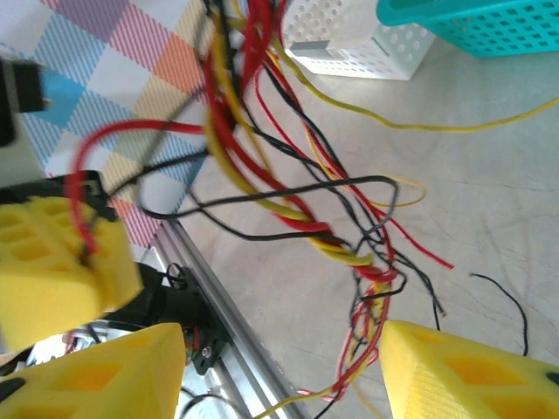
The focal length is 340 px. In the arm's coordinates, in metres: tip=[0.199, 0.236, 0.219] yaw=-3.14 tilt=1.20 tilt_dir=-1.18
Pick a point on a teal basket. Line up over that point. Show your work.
Teal basket: at (487, 28)
Going straight down, the gripper lands at: (513, 394)
Offset right in the picture ≈ 0.082 m (measured parallel to the ground, though from here the point appears left of the landing spot)
Offset up in the picture ≈ 0.237 m
Picture right, in the arm's axes = (cos(yaw), sin(yaw)) = (cos(-3.14), sin(-3.14)) = (-1.000, -0.002)
Picture up, in the arm's axes = (-sin(yaw), cos(yaw)) = (0.002, -1.000)
Move = offset right · picture right + offset up · picture up = 0.082 · (-1.000, -0.002) + 0.237 · (0.002, -1.000) = (-0.082, -0.237) m
New position = tip + move = (0.199, 0.236) + (-0.082, -0.237) = (0.117, -0.001) m
Distance to move = √((-0.082)² + (-0.237)²) = 0.251 m
Lined up before moving (within 0.02 m)? 0.251 ≥ 0.02, so no
